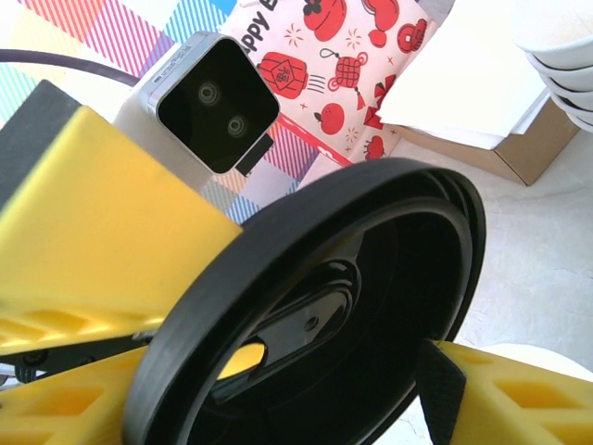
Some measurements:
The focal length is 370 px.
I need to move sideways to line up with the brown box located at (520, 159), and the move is 18.7 cm right.
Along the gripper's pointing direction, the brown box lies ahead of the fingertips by 22.6 cm.
